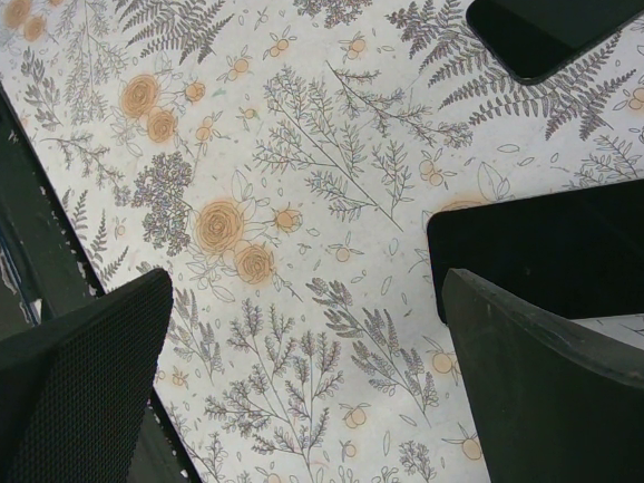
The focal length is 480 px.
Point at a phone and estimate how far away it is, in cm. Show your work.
Location: (616, 249)
Opposite edges: (577, 190), (593, 317)
Size in pixels = √((593 − 577)² + (317 − 190)²) = 128 px
Actual size ≈ 6.9 cm
Distance from the camera = focal length × actual size / size in pixels = 480 × 6.9 / 128 = 25.9 cm
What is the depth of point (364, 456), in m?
0.28
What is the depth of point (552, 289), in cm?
25.9
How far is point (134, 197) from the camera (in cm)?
38.9
